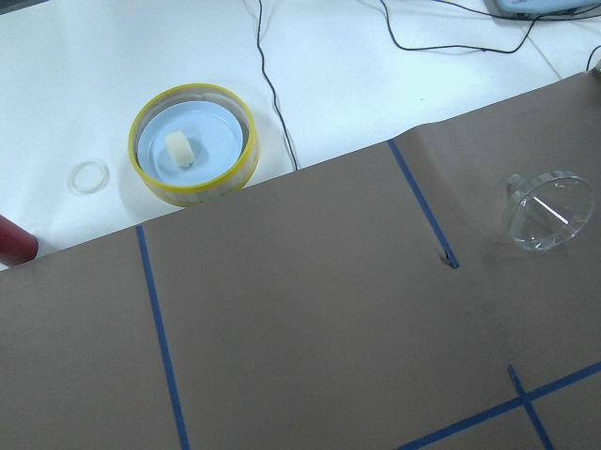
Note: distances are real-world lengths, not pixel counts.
The spot at pixel x=163, y=390 and the spot at pixel x=282, y=13 sit about 77.6 cm from each other.
Measured from the camera, the spot at pixel x=546, y=314 is 55.7 cm away.
The distance from the camera to the spot at pixel x=173, y=144 is 72.8 cm.
